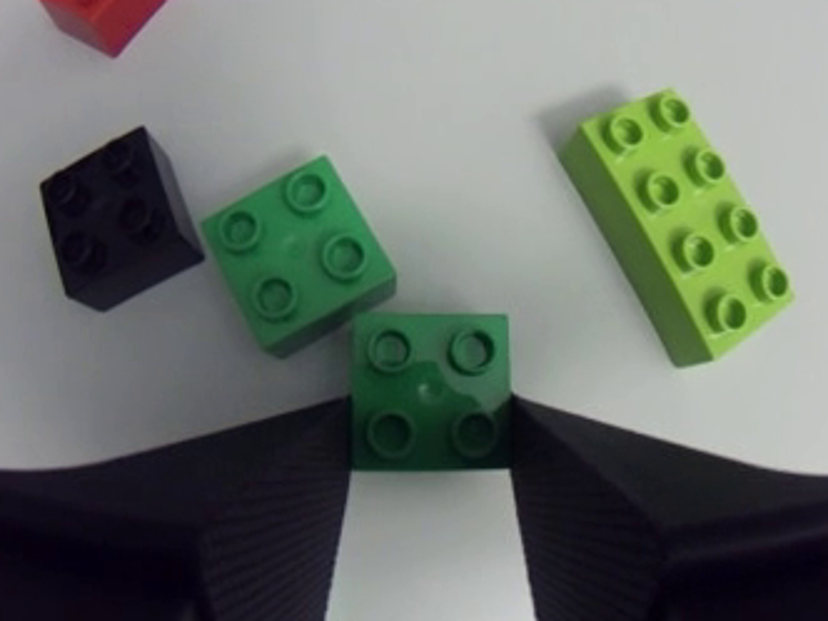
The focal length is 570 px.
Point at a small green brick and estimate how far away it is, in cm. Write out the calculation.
Pixel: (298, 250)
Endpoints: (232, 295), (366, 218)
Size in pixels = sqrt((366 - 232)^2 + (295 - 218)^2) = 155 px
True size ≈ 3.2 cm
Distance from the camera = focal length * true size / size in pixels = 570 * 3.2 / 155 = 11.8 cm
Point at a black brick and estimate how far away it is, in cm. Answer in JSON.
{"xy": [123, 218], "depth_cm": 11.0}
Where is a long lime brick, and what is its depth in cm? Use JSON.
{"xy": [684, 220], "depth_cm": 12.3}
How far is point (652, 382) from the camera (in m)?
0.132
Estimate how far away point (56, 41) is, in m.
0.143
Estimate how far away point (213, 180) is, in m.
0.135
